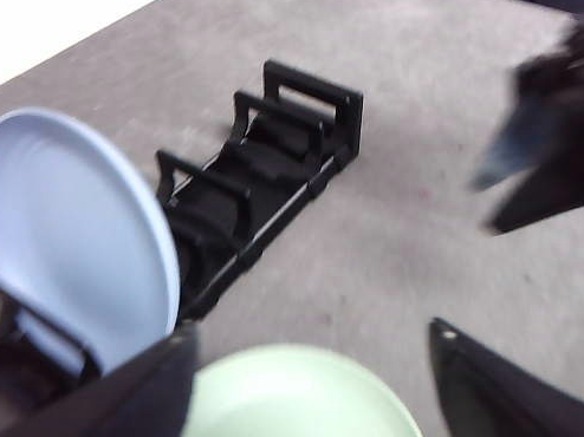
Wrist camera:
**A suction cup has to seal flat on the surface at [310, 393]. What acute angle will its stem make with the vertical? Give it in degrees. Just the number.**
23

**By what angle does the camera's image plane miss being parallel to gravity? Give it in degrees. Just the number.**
47

